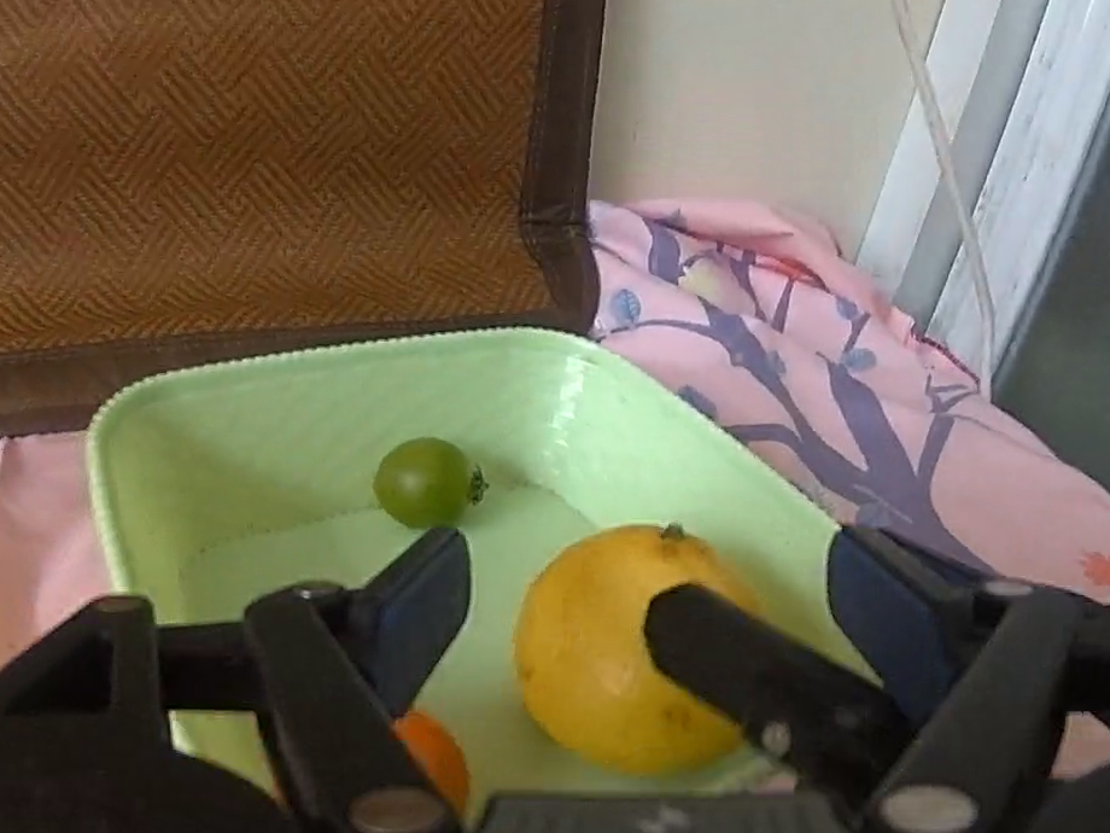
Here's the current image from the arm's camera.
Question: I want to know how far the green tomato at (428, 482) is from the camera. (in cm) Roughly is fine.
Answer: 26 cm

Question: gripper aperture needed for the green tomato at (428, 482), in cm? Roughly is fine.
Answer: 3 cm

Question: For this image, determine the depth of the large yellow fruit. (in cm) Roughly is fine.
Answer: 18 cm

